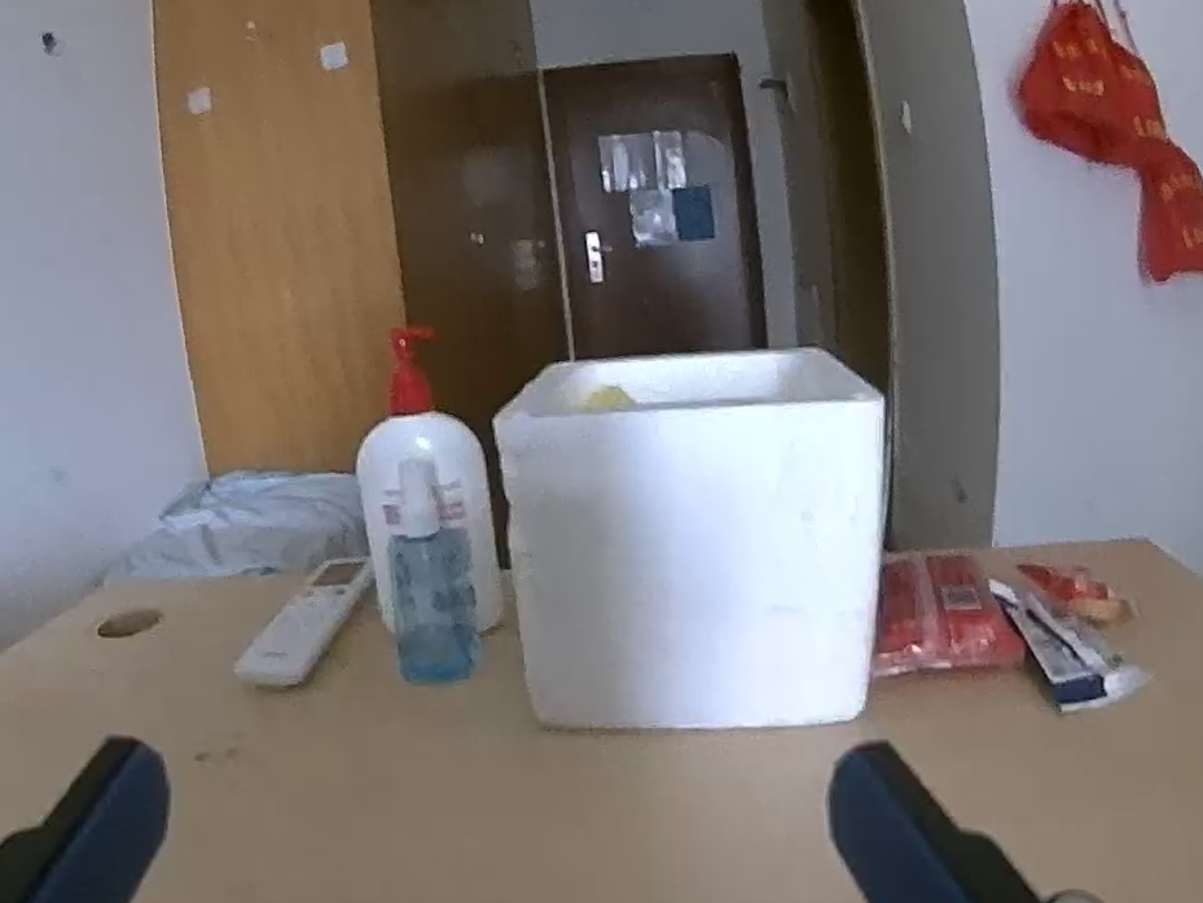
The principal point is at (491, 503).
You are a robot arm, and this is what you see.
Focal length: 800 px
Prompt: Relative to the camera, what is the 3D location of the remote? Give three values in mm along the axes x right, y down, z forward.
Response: (-128, 79, 498)

